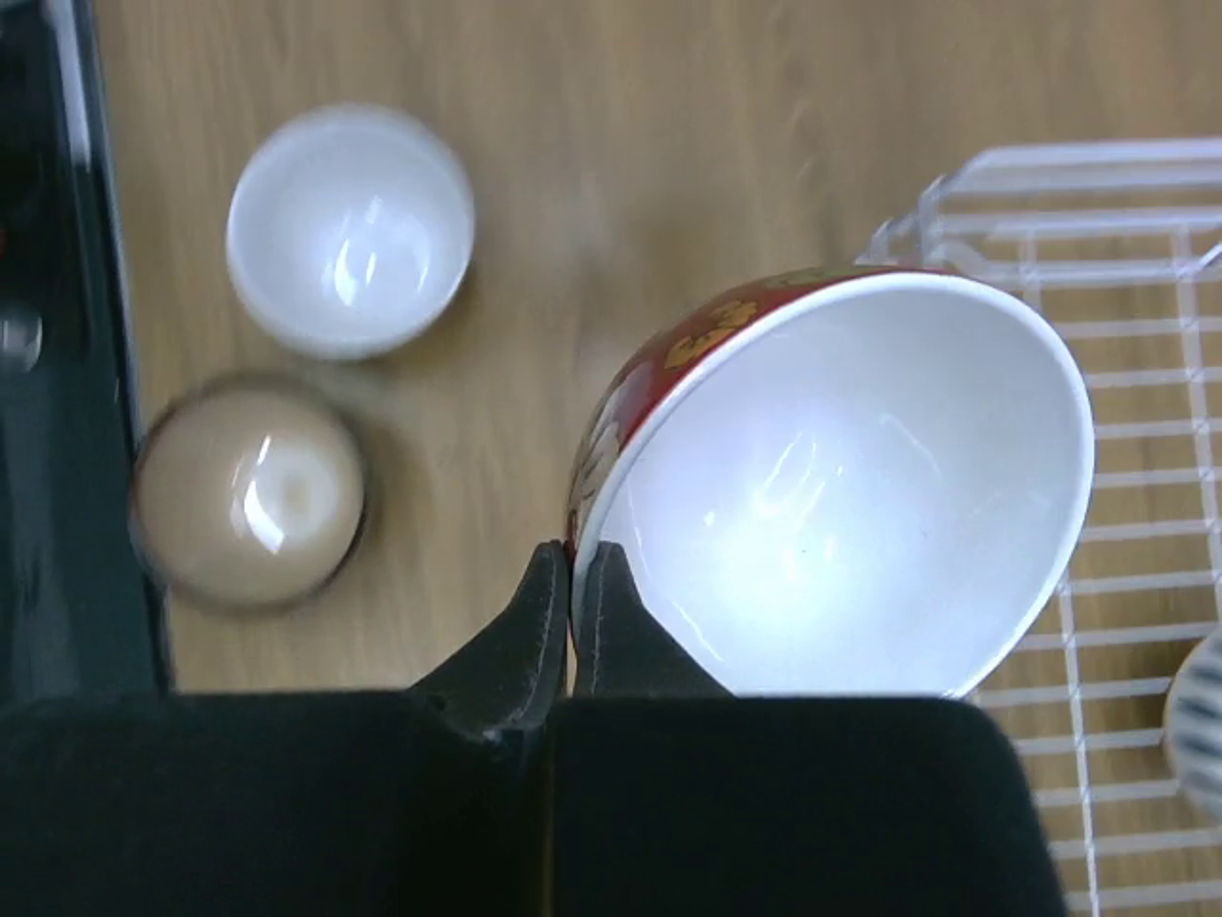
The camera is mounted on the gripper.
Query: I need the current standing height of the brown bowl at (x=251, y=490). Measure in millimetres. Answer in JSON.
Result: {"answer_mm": 58}
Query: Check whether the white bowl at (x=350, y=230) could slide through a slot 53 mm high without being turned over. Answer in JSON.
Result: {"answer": false}
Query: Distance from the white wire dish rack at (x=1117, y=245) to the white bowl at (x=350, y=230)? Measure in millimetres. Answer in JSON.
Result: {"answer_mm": 444}
